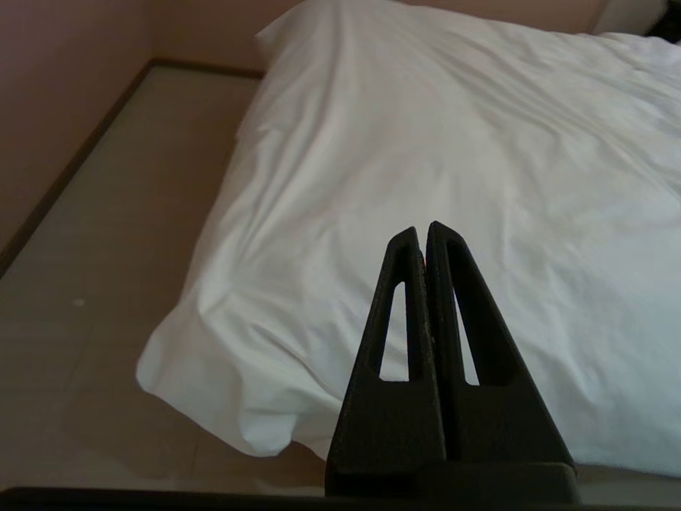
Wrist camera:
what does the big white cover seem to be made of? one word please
fabric
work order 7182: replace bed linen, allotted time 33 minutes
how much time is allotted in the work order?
33 minutes
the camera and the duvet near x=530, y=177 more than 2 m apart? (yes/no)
no
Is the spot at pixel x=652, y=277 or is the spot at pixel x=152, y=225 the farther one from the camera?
spot at pixel x=152, y=225
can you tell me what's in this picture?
a black two-fingered gripper points toward a rumpled white cover, with a floor and a wall off to the left.
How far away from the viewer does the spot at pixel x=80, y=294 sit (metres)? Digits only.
1.27
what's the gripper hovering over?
the gripper is over a bed with a white cover.
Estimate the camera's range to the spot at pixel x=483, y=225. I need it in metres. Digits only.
0.63
